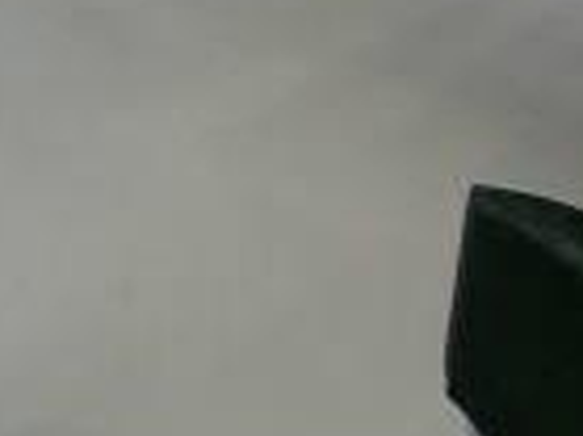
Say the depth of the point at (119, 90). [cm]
It's 25.9 cm away.
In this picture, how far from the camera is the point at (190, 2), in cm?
It's 30.8 cm away.
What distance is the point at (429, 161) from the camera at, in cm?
About 29.9 cm.
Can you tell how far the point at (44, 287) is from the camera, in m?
About 0.198 m from the camera.
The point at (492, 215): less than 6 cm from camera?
No
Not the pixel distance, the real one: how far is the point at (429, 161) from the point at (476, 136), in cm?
About 3.0 cm, straight-line.
